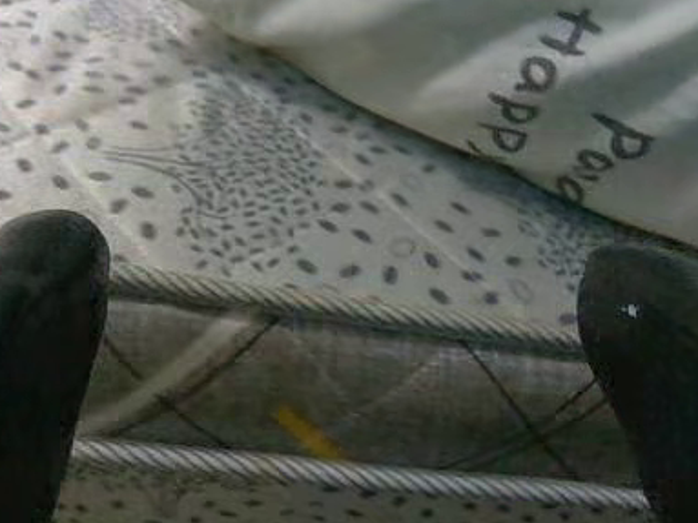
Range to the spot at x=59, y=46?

about 34.0 centimeters

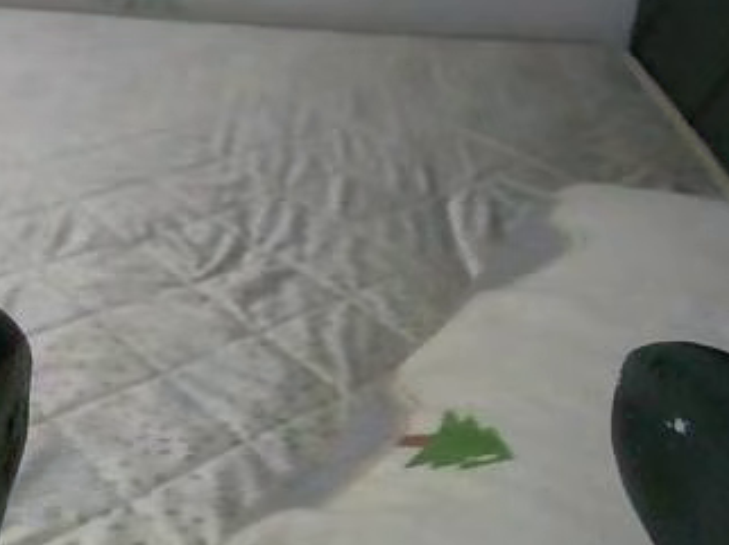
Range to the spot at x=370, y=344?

about 74.1 centimeters

